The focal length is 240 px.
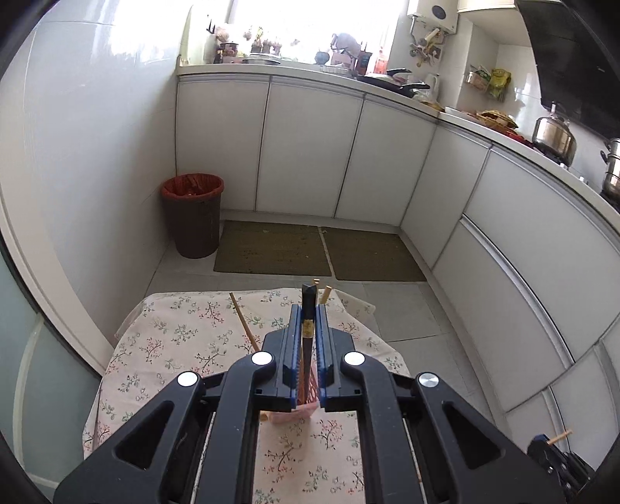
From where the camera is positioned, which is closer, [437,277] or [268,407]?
[268,407]

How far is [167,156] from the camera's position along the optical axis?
82.7 centimetres

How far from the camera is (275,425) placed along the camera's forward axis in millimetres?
318

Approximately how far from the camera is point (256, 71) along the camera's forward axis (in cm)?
72.7

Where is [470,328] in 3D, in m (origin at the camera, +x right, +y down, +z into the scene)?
(0.624, 0.288, 0.747)

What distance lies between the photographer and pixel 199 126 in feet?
2.78

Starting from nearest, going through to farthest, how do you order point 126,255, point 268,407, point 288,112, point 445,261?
point 268,407 < point 126,255 < point 288,112 < point 445,261

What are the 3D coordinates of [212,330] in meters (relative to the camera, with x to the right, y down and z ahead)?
(-0.196, 0.152, 0.431)

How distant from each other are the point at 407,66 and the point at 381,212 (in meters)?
1.09

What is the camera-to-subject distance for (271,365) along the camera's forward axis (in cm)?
7.5

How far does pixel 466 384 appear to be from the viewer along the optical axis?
666mm

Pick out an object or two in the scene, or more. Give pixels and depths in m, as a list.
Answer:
- black chopstick [309,310]: 0.122 m

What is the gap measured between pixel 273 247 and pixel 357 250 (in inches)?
16.92

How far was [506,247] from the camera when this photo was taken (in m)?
0.61

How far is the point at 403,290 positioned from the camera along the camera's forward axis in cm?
103.1

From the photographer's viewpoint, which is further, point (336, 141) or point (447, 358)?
point (336, 141)

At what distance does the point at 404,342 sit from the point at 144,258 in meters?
1.03

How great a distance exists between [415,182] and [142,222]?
4.183ft
